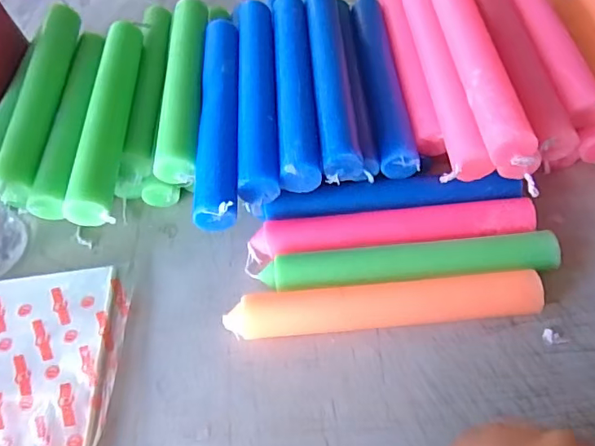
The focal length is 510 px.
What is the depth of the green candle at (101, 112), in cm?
38.0
